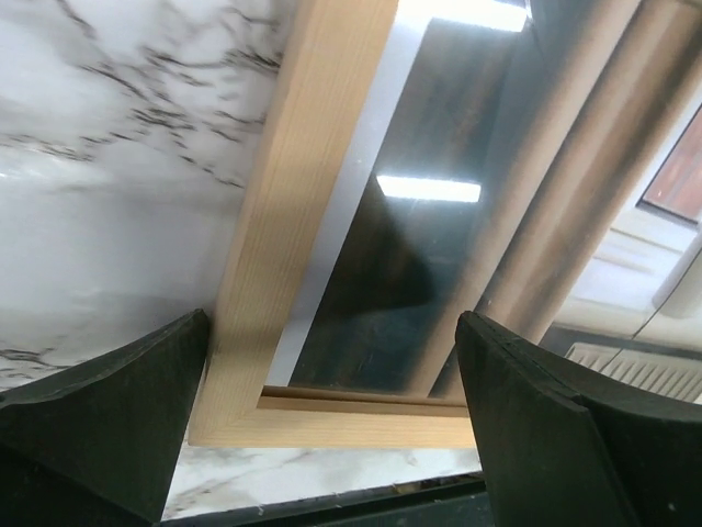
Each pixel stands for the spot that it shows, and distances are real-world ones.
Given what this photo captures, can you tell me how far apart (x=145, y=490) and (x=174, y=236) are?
0.071m

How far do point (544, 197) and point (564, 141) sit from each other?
0.067 feet

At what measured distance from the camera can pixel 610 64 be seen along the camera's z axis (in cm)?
14.0

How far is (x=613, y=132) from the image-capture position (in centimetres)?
15.2

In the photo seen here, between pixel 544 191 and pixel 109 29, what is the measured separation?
143mm

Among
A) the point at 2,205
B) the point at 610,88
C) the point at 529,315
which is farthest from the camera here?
the point at 529,315

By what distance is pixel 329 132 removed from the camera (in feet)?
0.383

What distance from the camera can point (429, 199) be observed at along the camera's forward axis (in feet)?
0.479

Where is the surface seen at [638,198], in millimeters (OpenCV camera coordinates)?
(114, -28, 170)

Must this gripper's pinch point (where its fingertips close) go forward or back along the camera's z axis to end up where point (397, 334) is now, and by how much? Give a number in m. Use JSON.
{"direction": "forward", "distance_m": 0.020}

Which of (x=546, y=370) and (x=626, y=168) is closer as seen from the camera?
(x=546, y=370)

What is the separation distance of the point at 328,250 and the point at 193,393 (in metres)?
0.062

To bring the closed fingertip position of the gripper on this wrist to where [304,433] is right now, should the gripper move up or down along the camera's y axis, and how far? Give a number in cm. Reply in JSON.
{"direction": "down", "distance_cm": 4.7}

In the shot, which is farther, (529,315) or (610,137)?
(529,315)

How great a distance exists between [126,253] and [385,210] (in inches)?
3.26

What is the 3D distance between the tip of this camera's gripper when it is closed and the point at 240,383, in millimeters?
40

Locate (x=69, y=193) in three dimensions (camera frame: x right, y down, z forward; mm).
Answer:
(-80, -21, 119)

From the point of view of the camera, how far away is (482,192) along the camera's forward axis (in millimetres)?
150

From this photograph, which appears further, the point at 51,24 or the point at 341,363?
the point at 341,363

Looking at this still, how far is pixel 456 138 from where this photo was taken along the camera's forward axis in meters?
0.138

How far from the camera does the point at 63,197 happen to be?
0.391 feet

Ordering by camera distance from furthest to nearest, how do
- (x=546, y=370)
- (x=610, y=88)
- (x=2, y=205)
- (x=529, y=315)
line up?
(x=529, y=315)
(x=610, y=88)
(x=2, y=205)
(x=546, y=370)

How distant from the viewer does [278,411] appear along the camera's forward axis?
0.532ft

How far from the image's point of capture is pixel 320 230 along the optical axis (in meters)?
0.140

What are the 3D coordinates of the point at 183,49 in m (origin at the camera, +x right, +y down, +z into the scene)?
(-0.044, -0.057, 0.110)

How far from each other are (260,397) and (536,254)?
121mm

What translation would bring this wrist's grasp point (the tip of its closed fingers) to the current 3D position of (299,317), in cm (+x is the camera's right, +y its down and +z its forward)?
(-1.3, -0.1, 0.4)
